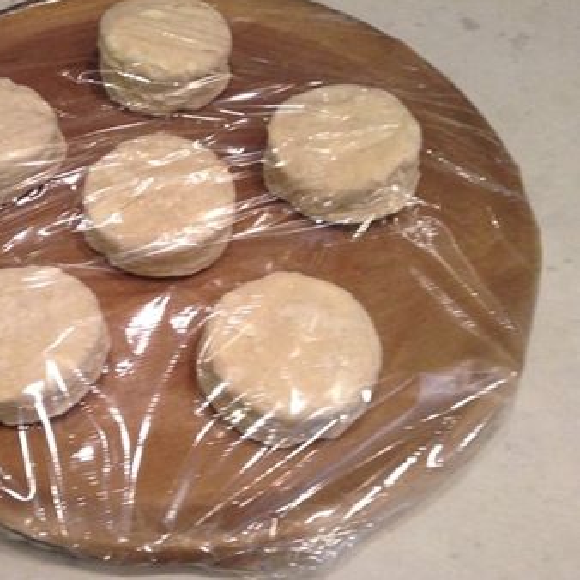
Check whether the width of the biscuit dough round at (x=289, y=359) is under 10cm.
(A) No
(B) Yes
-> B
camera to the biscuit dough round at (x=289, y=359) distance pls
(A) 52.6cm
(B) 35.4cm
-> A
